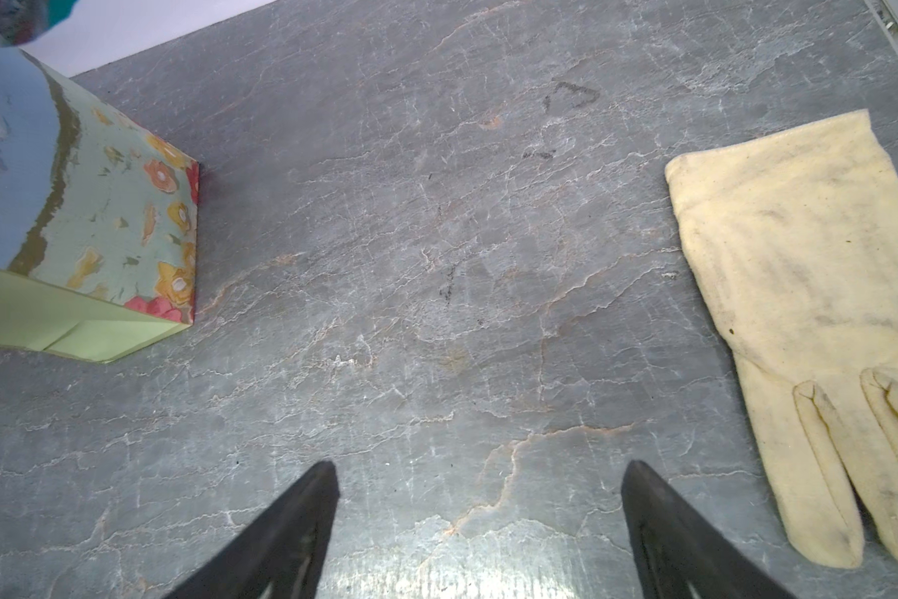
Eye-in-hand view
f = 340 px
**Question:** Distance the end effector must still advance to draw even with the cream fabric glove, in mm? Answer in JSON.
**Answer:** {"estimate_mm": 135}

**Question:** For alignment with the cream fabric glove, how should the TCP move sideways and vertically in the tool frame, in mm? Answer in JSON. Positive means right and down.
**Answer:** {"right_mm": 218, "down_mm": -8}

